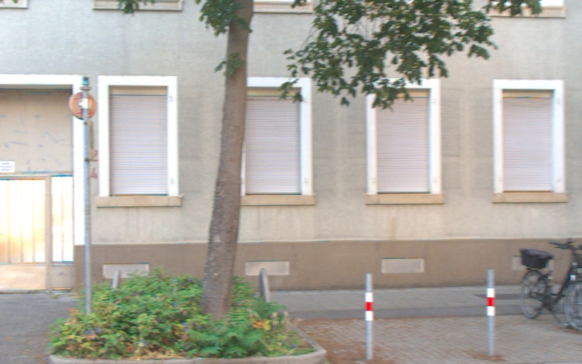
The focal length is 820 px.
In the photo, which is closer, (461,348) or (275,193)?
(461,348)

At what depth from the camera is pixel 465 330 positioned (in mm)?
11415

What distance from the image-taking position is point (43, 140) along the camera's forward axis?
1520 centimetres

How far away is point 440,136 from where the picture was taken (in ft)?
52.2

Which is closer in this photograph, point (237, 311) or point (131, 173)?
point (237, 311)

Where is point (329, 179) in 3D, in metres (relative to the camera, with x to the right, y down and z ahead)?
(0.71, -0.04, 15.46)

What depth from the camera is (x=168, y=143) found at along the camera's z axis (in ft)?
49.6

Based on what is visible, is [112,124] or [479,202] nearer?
[112,124]

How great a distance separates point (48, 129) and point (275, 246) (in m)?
4.77

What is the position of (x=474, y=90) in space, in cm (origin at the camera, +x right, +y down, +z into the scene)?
(354, -168, 1604)

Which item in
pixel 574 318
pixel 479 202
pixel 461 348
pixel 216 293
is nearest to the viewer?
pixel 216 293

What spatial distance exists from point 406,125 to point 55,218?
273 inches

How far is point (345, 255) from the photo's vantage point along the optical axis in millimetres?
15411

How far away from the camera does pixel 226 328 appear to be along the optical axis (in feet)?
28.1

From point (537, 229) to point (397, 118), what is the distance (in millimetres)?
3438

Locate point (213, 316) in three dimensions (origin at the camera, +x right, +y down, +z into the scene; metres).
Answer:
(-0.85, 1.42, 8.95)

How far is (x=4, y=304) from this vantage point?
545 inches

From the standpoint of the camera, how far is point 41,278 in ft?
49.4

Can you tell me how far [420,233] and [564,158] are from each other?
3211mm

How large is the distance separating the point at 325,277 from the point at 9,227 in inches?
234

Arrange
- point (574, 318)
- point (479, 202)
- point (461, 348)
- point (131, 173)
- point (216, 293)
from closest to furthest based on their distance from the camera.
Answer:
point (216, 293), point (461, 348), point (574, 318), point (131, 173), point (479, 202)

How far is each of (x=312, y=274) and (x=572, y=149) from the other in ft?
18.6

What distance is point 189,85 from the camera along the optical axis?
1510 cm
